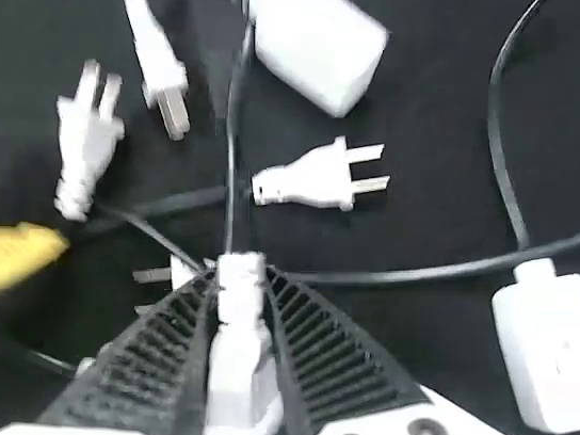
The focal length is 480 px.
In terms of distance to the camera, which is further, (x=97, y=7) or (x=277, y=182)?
(x=97, y=7)

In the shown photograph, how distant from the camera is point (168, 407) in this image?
0.083m

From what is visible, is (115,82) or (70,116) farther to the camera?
(115,82)

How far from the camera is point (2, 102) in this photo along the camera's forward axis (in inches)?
8.36

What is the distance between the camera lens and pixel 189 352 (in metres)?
0.097

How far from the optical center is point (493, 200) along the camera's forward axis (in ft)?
0.665

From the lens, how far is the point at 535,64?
0.219 m

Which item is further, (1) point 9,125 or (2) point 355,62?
(1) point 9,125

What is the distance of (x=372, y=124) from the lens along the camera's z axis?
8.31 inches

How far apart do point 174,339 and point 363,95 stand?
140 mm

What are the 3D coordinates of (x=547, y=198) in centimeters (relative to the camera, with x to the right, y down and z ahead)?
(10.6, -0.8, 20.3)

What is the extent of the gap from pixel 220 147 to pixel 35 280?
0.092 metres

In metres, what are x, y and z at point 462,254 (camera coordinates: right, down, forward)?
(0.069, 0.015, 0.197)

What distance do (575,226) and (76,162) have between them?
0.661 feet

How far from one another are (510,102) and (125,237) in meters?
0.174

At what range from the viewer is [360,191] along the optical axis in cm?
20.0

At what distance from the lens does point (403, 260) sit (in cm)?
19.6
